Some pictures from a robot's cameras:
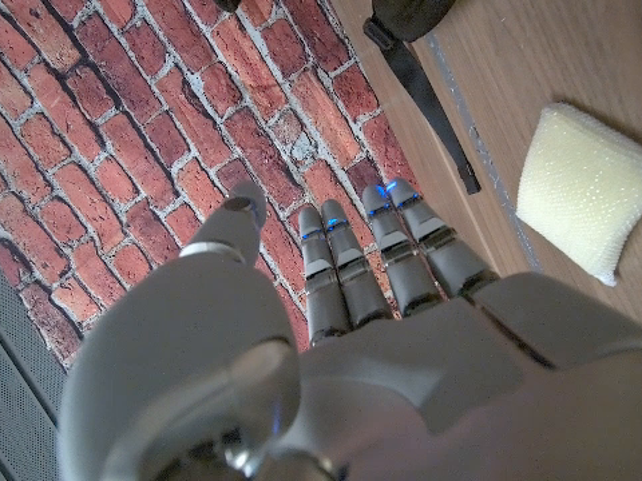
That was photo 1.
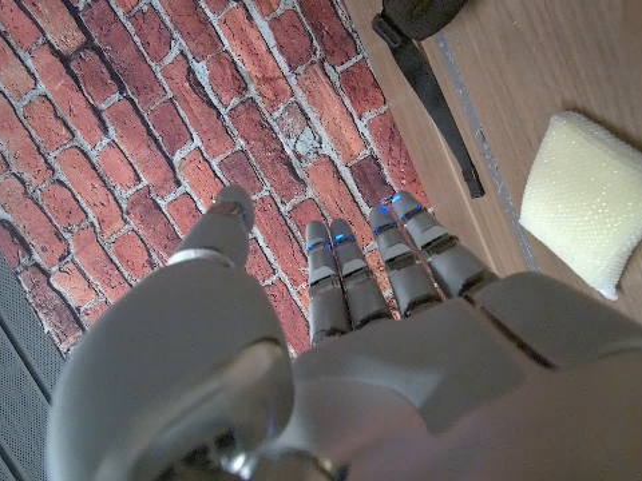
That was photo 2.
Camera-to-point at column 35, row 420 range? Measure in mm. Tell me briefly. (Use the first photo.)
Roughly 1181 millimeters from the viewpoint.
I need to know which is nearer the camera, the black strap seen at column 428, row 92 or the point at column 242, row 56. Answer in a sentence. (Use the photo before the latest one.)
That would be the black strap seen at column 428, row 92.
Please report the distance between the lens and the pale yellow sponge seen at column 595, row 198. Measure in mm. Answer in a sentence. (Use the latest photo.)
Its depth is about 166 millimeters.
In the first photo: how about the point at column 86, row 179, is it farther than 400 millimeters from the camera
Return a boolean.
True
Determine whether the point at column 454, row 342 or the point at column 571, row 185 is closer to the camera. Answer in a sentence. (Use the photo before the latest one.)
The closer one is the point at column 454, row 342.
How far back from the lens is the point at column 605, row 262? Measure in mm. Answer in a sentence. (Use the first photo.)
The camera is 195 millimeters from the point at column 605, row 262.
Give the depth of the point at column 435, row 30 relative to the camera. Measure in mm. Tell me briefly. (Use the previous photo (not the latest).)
Close to 280 millimeters.
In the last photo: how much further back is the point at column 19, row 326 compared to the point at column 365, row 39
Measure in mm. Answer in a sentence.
The point at column 19, row 326 is farther by 747 millimeters.
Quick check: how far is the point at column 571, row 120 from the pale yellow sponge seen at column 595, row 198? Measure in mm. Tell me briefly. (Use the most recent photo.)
Straight line: 45 millimeters.
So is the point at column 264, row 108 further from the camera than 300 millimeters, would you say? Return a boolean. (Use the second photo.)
True
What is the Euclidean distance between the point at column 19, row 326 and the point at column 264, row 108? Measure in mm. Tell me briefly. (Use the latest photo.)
Roughly 1409 millimeters.
